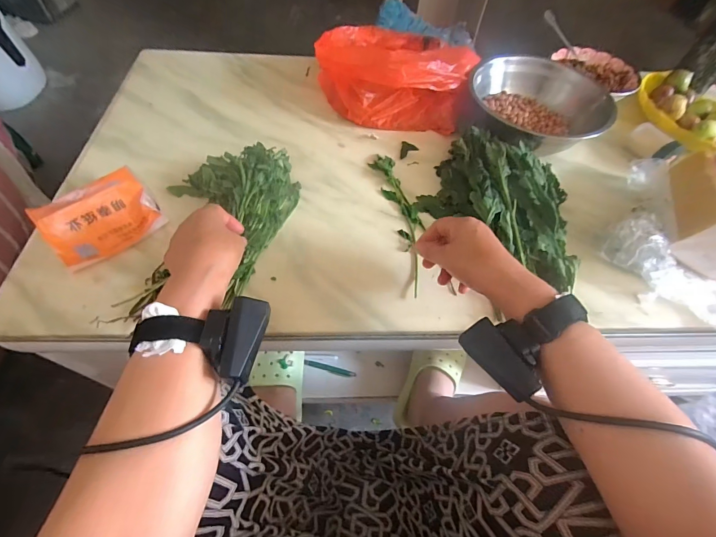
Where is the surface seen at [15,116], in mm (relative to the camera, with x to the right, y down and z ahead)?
(-1406, -624, 1420)

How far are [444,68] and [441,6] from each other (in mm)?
1105

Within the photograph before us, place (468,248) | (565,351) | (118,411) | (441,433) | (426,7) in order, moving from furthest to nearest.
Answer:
(426,7), (441,433), (468,248), (565,351), (118,411)

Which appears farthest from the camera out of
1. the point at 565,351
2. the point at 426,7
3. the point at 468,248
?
the point at 426,7

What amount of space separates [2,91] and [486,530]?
2.067m

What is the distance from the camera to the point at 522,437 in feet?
0.960

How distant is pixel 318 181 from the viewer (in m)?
0.552

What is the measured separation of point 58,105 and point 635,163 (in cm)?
211.2

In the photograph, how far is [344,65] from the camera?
59.4cm

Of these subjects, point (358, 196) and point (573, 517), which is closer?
point (573, 517)

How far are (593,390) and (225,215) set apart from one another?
40.9 centimetres

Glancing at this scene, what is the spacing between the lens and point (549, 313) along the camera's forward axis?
28.6 centimetres

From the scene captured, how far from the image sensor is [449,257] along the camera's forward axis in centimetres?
37.0

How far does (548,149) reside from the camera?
0.599m

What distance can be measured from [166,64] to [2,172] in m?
0.523

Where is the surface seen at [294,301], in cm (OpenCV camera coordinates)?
(-8.1, 4.2, 43.7)

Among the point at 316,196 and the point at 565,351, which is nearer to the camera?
the point at 565,351

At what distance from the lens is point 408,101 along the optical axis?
2.011ft

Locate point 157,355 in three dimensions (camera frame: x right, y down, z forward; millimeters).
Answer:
(-151, 65, 261)

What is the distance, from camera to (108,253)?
1.451 feet

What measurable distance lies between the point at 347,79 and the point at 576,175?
17.31 inches

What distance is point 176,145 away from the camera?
591mm

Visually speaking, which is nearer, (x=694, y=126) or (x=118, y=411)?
(x=118, y=411)
